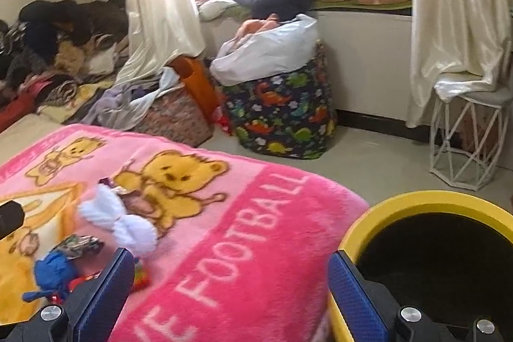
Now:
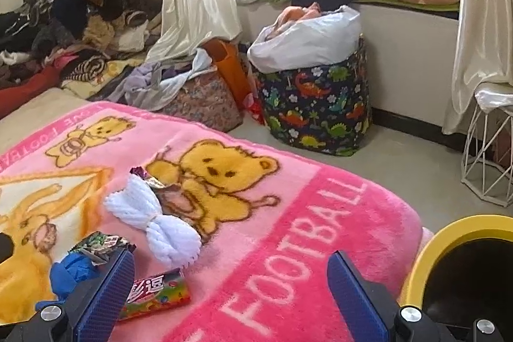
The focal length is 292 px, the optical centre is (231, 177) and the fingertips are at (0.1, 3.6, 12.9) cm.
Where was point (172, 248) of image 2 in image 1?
[132, 240]
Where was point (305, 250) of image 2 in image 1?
[248, 235]
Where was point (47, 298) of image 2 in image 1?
[32, 289]
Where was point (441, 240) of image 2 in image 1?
[373, 215]
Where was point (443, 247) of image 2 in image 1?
[376, 221]
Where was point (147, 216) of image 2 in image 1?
[113, 217]
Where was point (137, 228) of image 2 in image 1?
[106, 228]
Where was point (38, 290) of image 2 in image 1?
[25, 286]
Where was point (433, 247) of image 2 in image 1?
[365, 221]
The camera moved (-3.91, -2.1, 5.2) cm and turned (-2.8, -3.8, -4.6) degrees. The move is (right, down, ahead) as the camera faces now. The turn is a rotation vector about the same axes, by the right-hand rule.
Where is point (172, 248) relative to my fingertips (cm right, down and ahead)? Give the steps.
Match in image 1: (132, 240)
Lens distortion: small
Without the rotation = (132, 240) rotated by (2.8, 3.8, 4.6) degrees = (150, 217)
Disparity in y = 217 - 248 = -31 px
Pixels from centre = 217 - 177 = 40 px
Depth = (focal length · move down - pixels from centre · move ahead) / disparity = (292 · (-2.1) - 40 · 5.2) / (-31) = (-613.2 - 208) / (-31) = -821.2 / (-31) = 26.5 cm
Right of the camera ≈ -5.6 cm
Down from the camera ≈ 6.7 cm
From the fingertips = (right, down, depth) - fingertips = (-5.6, 6.7, 26.5) - (0.1, 3.6, 12.9) = (-5.7, 3.1, 13.6) cm
Between the fingers? no
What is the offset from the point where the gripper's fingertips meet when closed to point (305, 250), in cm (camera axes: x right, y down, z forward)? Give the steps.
Match in image 1: (248, 235)
Lens distortion: too large to triangulate
Depth ≈ 28.8 cm
Right of the camera ≈ 7.6 cm
Down from the camera ≈ 7.5 cm
From the fingertips = (right, down, depth) - fingertips = (7.6, 7.5, 28.8) - (0.1, 3.6, 12.9) = (7.5, 3.9, 15.9) cm
Between the fingers? no
